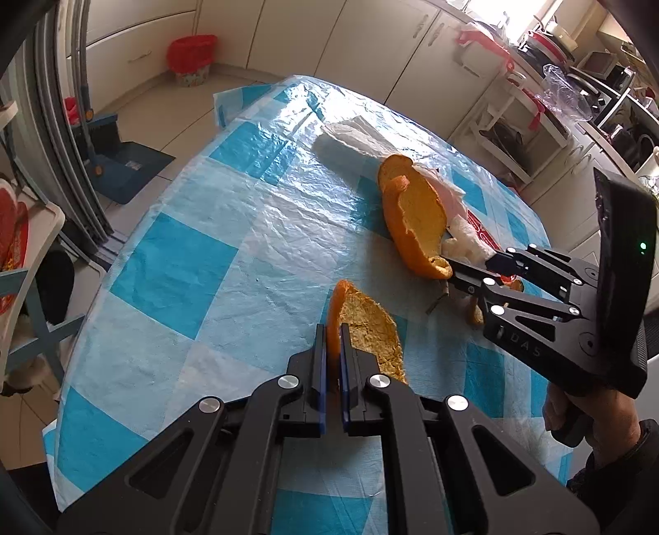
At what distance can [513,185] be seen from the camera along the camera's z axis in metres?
0.893

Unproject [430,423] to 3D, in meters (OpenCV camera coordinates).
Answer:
(0.031, 0.048, 0.062)

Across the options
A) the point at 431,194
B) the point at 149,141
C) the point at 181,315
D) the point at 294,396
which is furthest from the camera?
the point at 149,141

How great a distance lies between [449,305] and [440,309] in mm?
12

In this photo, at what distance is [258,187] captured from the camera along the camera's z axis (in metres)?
0.160

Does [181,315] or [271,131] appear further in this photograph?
[271,131]

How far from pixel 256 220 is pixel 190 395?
0.345ft

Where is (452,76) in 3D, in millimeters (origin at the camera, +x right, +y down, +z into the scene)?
(560, -855, 791)

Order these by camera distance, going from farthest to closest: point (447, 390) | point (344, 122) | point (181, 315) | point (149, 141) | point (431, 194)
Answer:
point (149, 141), point (344, 122), point (431, 194), point (447, 390), point (181, 315)

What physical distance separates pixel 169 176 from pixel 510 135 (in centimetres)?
137.9

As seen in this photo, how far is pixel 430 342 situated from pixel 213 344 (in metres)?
0.130

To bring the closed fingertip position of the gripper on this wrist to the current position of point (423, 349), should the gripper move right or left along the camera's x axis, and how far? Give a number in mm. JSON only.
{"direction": "right", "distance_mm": 61}

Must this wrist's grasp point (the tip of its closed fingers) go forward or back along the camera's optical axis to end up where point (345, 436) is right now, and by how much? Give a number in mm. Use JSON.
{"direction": "back", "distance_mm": 23}

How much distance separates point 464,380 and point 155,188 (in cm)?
81.7

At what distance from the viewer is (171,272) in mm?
115

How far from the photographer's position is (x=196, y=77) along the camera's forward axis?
845mm

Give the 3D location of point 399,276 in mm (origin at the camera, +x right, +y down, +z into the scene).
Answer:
(49, 6, 169)

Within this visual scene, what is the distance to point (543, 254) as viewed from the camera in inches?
5.68

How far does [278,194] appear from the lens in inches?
6.47

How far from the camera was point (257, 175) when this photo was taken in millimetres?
165

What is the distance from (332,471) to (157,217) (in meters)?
0.169

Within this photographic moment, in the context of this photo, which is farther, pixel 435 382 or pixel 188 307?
pixel 435 382

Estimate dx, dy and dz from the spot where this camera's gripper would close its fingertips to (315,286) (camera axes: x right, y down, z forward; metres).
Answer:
(-0.007, -0.024, 0.013)

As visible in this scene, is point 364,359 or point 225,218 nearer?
point 364,359

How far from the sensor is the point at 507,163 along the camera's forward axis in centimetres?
83.8

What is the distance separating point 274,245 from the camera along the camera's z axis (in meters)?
0.146

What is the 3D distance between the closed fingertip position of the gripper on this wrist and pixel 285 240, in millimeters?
60
